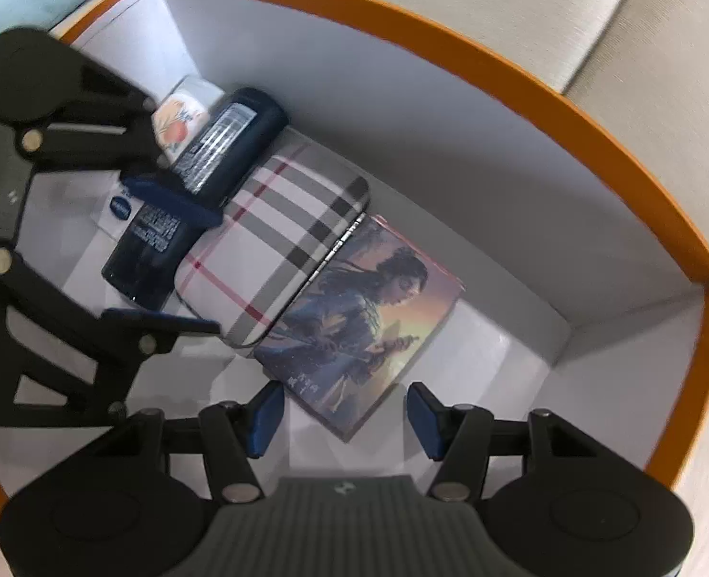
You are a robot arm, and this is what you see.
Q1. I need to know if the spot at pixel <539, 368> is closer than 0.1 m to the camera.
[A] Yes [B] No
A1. [B]

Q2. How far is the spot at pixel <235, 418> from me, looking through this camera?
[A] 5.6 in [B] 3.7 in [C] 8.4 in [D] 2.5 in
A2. [B]

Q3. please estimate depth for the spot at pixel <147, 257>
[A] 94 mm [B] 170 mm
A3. [B]

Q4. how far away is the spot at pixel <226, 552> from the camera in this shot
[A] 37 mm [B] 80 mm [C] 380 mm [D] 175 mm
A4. [A]

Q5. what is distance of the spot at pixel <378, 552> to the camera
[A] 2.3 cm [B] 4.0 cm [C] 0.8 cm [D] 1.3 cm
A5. [B]

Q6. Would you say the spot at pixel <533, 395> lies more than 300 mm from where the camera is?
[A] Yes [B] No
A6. [B]

